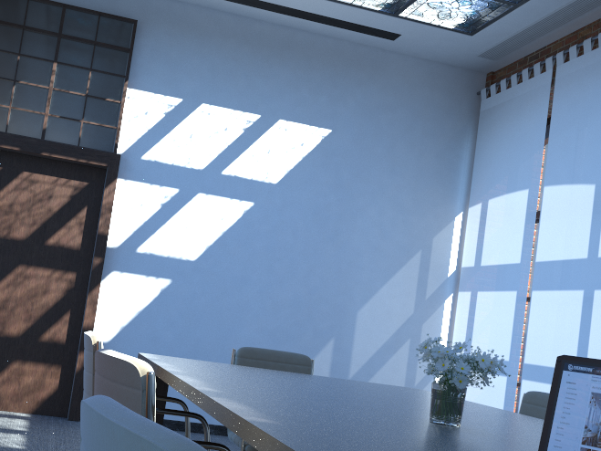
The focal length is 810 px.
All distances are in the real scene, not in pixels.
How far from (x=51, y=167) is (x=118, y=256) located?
101 cm

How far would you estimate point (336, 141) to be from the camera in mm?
8083

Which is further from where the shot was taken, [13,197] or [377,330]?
[377,330]

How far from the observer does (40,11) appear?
287 inches

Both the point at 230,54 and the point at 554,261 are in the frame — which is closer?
the point at 554,261

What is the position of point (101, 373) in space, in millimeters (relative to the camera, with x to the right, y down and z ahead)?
(-596, 444, 2379)

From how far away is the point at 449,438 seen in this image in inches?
93.5

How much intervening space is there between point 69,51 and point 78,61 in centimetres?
12

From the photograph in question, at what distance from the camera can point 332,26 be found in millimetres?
7893

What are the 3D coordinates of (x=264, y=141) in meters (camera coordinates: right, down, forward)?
(-0.35, -0.81, 7.86)

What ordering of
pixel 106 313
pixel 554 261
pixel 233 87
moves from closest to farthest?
pixel 554 261 < pixel 106 313 < pixel 233 87

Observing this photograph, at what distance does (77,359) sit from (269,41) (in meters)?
3.53

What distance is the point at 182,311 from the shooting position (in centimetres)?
747

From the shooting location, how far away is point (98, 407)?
1079 mm

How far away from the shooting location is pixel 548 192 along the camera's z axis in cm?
705

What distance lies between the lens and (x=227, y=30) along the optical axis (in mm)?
7843

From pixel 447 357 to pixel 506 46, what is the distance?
5.52m

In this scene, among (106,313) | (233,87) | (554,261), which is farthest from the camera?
(233,87)

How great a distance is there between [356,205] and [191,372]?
4709 millimetres

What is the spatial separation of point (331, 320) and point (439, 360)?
5180mm

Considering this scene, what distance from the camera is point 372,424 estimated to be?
2.47 metres

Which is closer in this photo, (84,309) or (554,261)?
(554,261)

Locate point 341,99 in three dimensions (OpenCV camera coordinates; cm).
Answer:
(40, -125, 814)
